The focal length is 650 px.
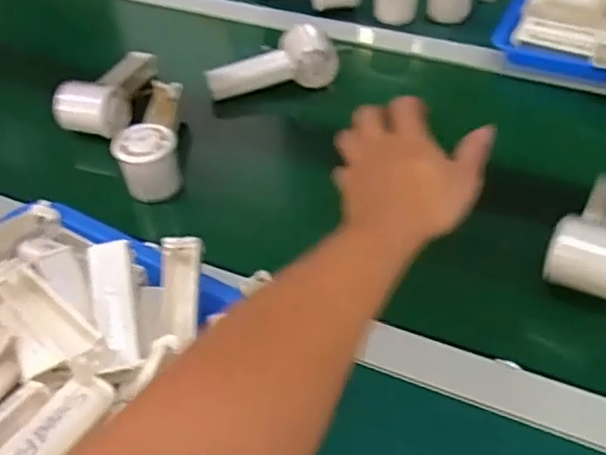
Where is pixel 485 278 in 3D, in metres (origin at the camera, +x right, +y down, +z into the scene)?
(0.193, 0.054, 0.687)

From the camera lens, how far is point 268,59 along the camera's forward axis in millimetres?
746

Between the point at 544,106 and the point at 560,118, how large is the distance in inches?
1.12

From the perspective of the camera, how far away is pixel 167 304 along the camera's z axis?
0.498 meters

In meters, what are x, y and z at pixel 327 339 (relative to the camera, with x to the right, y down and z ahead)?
(0.013, 0.058, 0.336)

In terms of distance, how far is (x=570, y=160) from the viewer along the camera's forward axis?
94.5 cm

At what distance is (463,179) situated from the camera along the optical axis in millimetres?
452

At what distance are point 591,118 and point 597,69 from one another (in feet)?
0.635

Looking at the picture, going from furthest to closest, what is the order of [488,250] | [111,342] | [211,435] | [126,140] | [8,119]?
[8,119]
[488,250]
[126,140]
[111,342]
[211,435]

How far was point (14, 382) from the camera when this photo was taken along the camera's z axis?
452 mm

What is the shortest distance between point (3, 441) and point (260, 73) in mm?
483

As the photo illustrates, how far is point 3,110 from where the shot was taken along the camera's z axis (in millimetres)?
1389

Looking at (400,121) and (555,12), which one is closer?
(400,121)

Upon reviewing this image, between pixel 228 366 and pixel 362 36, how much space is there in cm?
70.2

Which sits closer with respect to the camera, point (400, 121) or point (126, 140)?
point (400, 121)

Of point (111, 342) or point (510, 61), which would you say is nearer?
point (111, 342)

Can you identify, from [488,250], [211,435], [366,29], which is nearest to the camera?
[211,435]

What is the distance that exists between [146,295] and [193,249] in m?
0.054

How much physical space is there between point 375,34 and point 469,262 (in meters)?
0.374

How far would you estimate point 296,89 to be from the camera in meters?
0.794

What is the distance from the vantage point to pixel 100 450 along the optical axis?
0.777 feet

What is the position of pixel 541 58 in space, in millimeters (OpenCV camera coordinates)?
(282, -200, 769)

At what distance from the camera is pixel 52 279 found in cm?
48.4
